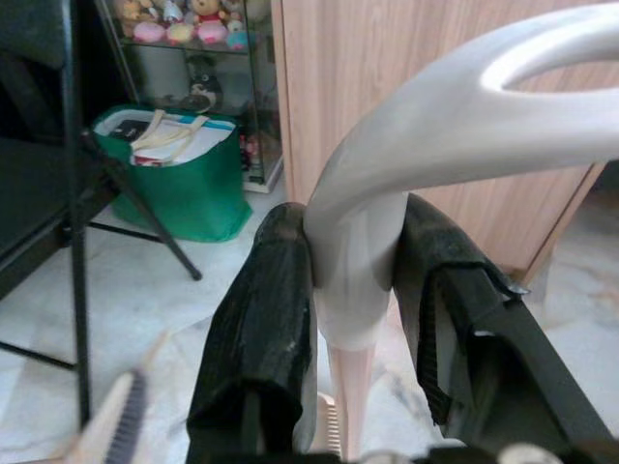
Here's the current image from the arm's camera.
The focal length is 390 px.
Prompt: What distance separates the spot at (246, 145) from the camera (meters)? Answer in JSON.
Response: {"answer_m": 1.12}

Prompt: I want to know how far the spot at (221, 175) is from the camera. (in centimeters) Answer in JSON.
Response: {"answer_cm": 99}

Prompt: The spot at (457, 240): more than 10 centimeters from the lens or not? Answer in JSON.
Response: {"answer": false}

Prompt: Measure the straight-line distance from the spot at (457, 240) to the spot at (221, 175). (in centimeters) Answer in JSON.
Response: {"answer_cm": 96}

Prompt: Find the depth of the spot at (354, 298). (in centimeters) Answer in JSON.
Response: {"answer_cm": 9}

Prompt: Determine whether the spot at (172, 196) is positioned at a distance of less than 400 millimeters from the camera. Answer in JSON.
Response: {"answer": false}

